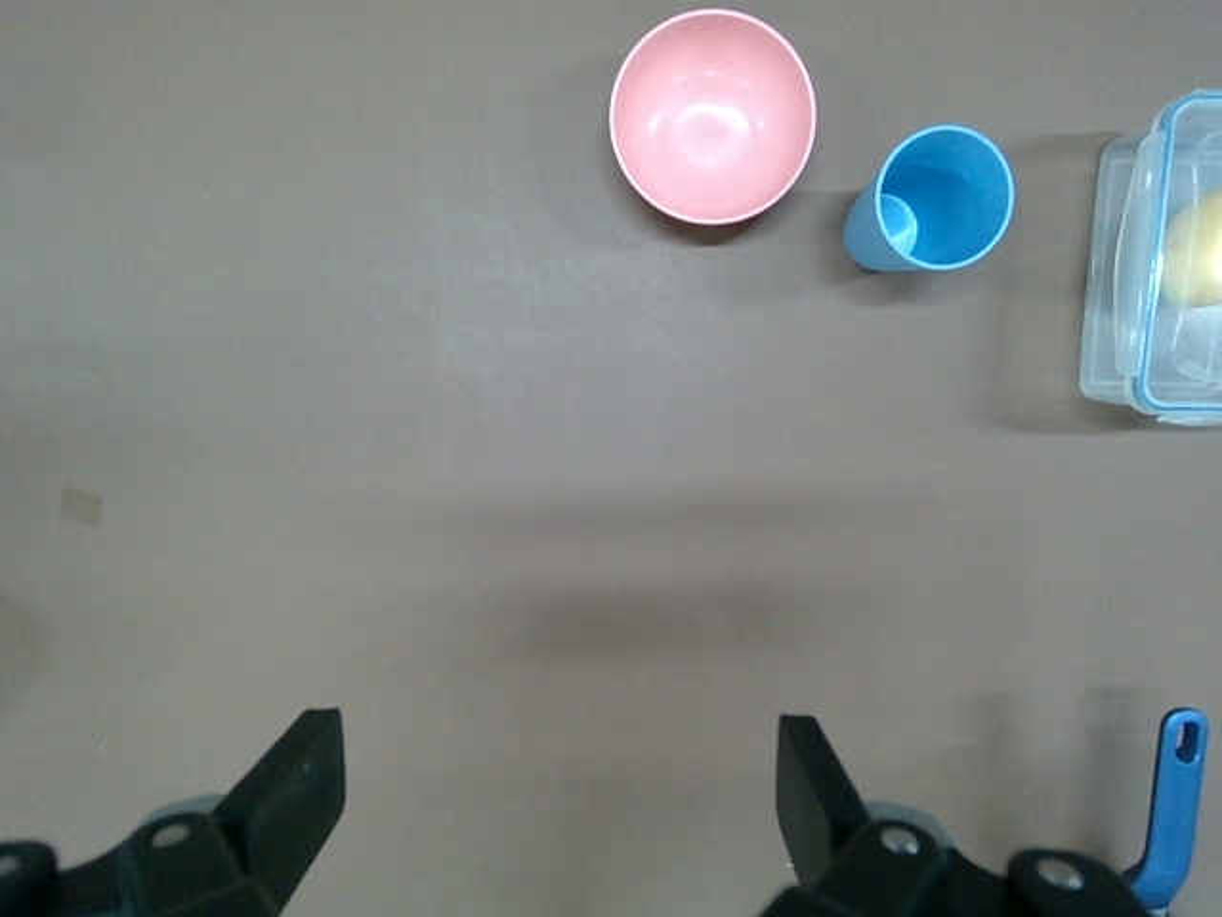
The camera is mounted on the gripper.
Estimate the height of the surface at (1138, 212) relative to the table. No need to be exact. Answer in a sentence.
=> It's 52 millimetres up.
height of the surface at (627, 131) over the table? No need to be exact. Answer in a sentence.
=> Its height is 35 millimetres.
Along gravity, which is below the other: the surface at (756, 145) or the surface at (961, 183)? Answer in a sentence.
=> The surface at (756, 145) is lower.
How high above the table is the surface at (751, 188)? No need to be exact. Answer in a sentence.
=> Its height is 30 millimetres.
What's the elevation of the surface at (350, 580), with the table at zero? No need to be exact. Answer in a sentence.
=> Its height is 0 millimetres.
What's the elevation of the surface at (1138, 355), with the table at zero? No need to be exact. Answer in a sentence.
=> It's 73 millimetres up.
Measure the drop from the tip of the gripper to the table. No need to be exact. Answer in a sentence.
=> I'd estimate 402 millimetres.
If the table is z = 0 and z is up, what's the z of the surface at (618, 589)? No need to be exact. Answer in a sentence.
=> It's 0 millimetres up.
